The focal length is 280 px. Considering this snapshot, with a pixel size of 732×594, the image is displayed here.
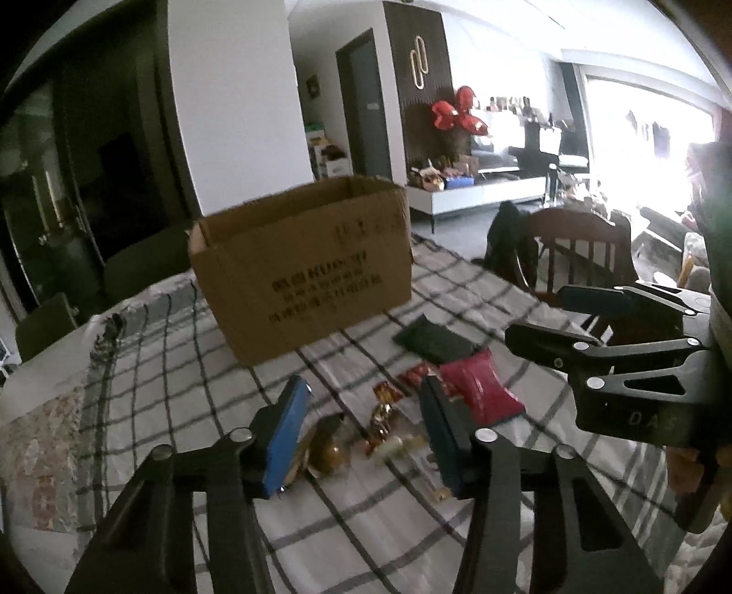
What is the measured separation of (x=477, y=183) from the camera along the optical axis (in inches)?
89.34

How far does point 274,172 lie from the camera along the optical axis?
3.983 ft

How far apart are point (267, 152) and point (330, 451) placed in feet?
4.449

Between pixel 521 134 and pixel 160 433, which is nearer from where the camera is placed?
pixel 160 433

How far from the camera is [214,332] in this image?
363 millimetres

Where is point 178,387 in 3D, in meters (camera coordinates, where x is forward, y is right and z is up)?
(0.282, -0.226, -0.094)

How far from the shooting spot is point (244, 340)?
27.6cm

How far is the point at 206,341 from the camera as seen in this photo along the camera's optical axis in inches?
13.79

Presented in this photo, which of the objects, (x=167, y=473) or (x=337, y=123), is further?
(x=337, y=123)

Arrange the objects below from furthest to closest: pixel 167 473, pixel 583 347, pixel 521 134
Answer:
pixel 521 134, pixel 583 347, pixel 167 473

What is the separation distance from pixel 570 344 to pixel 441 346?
0.179 meters

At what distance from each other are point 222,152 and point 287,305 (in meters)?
1.198

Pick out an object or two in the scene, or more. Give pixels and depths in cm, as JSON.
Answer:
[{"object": "pink packet", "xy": [485, 389], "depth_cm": 21.1}, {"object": "checked tablecloth", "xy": [174, 347], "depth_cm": 34.6}, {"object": "dark green packet", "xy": [432, 341], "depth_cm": 28.7}, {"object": "open cardboard box", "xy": [304, 263], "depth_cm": 26.3}]

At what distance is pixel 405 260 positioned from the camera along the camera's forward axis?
32.0 cm

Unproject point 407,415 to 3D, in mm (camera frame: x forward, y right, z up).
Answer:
(216, 36, -85)

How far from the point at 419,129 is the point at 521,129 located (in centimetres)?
158.9

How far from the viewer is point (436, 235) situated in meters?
2.271

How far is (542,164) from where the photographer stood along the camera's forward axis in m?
2.605
